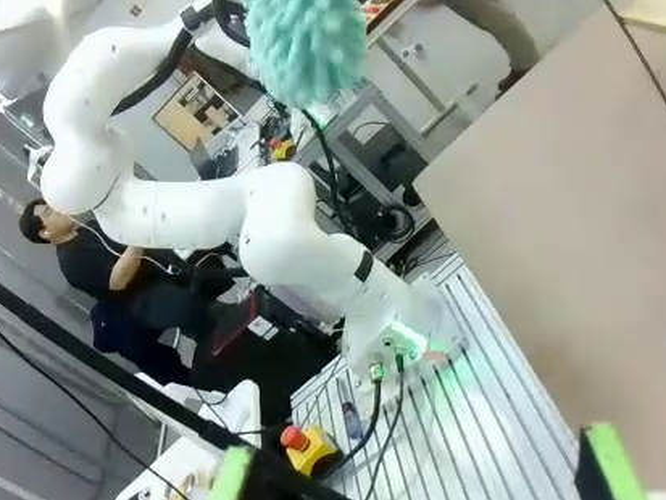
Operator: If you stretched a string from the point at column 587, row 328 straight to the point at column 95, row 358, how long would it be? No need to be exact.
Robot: 0.5 meters
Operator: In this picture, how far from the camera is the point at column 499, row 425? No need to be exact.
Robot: 0.8 meters
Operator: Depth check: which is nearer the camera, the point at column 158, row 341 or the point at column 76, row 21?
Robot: the point at column 158, row 341
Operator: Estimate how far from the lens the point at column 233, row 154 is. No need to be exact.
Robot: 2.9 meters
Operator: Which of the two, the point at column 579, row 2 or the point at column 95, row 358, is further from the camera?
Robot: the point at column 579, row 2
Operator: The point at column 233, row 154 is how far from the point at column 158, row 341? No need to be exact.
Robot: 1.0 meters
